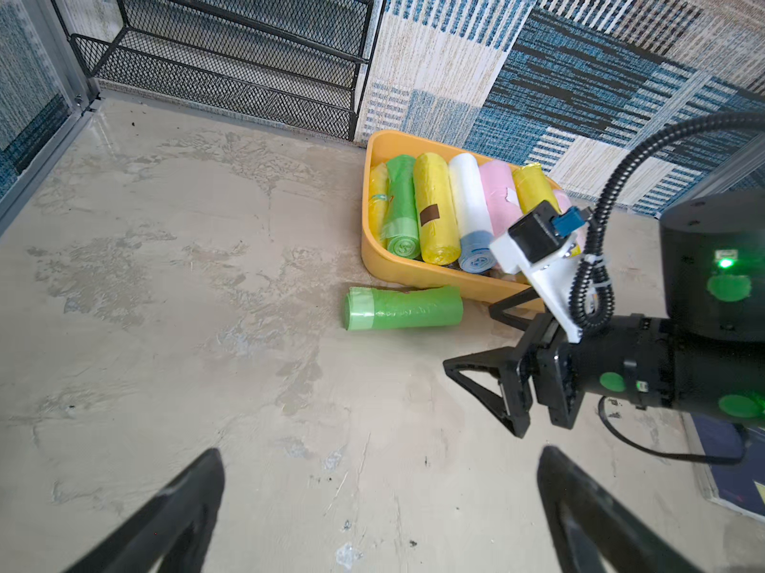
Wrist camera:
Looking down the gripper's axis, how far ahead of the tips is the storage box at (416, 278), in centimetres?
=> The storage box at (416, 278): 29.9 cm.
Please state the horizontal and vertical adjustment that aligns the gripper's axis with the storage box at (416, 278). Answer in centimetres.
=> Move 4.2 cm to the right and 9.5 cm down.
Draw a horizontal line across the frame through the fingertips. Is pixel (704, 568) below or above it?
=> Pixel (704, 568) appears below the fingertips in the frame.
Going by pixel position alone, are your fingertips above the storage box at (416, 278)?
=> No.
